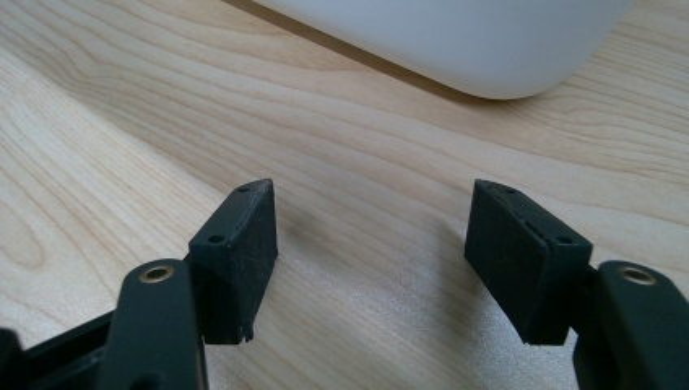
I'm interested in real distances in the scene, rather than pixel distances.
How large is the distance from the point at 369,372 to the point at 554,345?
4.4 centimetres

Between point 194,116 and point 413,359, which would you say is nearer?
point 413,359

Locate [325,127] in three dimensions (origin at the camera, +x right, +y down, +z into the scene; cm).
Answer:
(-0.6, -2.5, 12.9)

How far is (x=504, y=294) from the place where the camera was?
76 millimetres

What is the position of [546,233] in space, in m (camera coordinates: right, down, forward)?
(0.038, 0.007, 0.065)

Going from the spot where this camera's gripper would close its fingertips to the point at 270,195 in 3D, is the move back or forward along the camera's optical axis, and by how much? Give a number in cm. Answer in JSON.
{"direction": "back", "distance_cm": 2.2}

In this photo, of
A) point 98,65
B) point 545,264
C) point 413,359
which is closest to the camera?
point 545,264

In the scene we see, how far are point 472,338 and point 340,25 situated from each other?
11.4cm

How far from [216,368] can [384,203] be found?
66 mm

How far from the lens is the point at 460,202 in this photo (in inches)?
4.50

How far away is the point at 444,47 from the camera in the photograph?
11.6 cm

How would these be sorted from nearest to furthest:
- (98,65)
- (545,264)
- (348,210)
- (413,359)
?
1. (545,264)
2. (413,359)
3. (348,210)
4. (98,65)

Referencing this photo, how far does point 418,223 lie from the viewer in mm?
111

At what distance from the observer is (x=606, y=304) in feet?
0.183

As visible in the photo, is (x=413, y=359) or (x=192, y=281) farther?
(x=413, y=359)

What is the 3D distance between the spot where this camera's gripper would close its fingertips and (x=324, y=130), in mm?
37

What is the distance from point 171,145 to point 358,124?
0.067m

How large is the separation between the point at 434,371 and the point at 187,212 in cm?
8.6

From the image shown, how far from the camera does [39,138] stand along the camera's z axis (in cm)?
12.7

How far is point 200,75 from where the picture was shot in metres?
0.142

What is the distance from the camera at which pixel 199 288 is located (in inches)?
2.58

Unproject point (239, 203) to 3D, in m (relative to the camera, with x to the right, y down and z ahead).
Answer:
(-0.023, 0.002, 0.080)

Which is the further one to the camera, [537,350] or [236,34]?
[236,34]

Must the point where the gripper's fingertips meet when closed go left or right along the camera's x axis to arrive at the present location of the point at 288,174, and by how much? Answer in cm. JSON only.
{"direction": "left", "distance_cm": 2.7}

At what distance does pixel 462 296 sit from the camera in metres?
0.100

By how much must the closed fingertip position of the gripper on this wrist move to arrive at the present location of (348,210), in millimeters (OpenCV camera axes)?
(-7, -2, 1)

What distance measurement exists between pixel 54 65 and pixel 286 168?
4.44 inches
